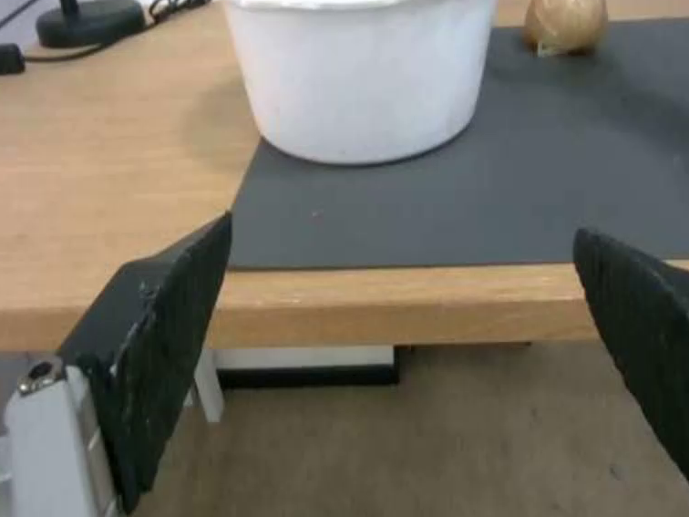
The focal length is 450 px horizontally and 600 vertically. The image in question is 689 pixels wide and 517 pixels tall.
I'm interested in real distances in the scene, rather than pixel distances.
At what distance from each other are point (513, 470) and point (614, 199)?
0.858m

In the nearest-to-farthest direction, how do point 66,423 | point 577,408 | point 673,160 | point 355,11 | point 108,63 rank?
1. point 66,423
2. point 355,11
3. point 673,160
4. point 108,63
5. point 577,408

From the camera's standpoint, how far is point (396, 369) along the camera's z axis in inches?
47.10

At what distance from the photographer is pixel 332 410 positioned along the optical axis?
1166mm

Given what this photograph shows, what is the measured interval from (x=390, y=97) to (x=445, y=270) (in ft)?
0.325

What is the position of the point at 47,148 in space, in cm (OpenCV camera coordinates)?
(-26.9, -7.6, 41.1)

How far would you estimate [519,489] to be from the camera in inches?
38.58

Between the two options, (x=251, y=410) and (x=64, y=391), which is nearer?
(x=64, y=391)

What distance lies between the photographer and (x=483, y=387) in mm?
1171

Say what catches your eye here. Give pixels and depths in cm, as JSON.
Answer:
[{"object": "small tied beige pouch", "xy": [568, 11], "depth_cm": 43.1}, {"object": "white bowl", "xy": [357, 47], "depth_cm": 27.3}]

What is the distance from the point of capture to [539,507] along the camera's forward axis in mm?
949

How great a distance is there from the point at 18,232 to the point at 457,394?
3.385 feet

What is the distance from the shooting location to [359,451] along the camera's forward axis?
42.39 inches

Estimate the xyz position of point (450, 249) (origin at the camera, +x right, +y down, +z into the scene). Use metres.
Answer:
(0.064, -0.004, 0.263)

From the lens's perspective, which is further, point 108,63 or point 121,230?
point 108,63

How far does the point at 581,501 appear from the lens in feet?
3.108

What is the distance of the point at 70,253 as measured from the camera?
0.298 metres

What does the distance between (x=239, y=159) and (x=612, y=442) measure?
106.4 cm
